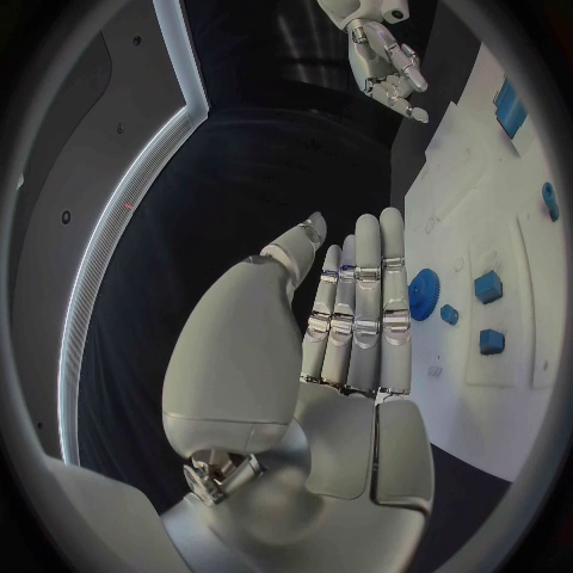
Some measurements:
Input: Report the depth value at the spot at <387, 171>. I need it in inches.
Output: 30.0
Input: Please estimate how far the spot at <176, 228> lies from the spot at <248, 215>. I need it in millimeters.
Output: 410
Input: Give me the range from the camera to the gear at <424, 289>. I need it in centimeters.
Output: 17.0
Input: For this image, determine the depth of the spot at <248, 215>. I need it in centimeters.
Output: 69.4
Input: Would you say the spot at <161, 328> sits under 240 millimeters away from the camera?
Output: no
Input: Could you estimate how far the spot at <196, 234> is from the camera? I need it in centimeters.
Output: 68.7
